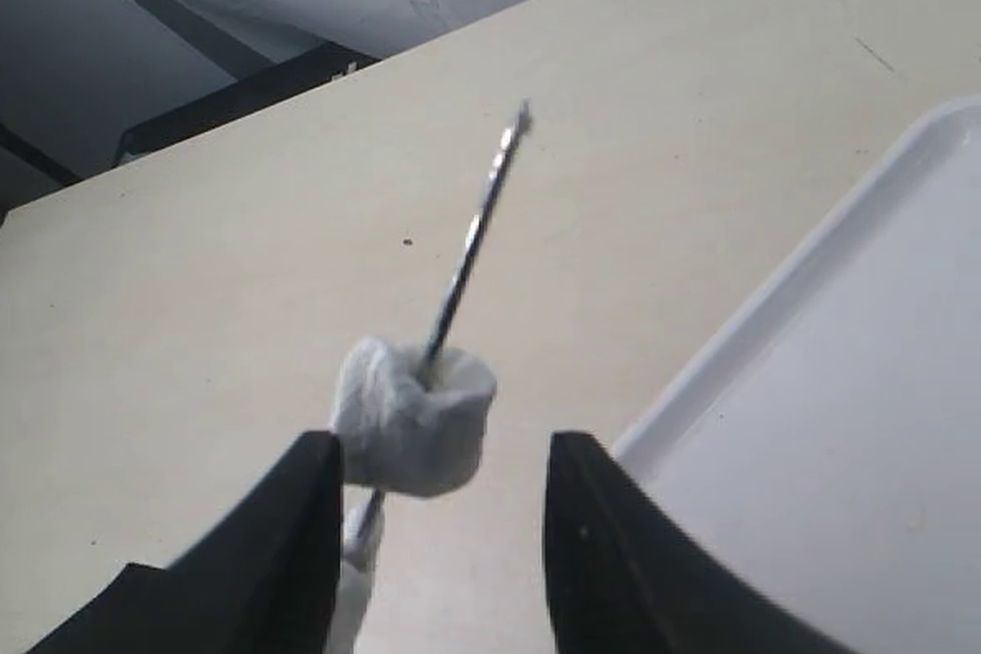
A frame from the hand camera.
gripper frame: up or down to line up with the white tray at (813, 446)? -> down
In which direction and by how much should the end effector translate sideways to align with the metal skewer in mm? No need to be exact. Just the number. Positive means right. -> 42
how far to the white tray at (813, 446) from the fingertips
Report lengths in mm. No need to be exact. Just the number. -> 243
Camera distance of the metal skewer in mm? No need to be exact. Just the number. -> 500
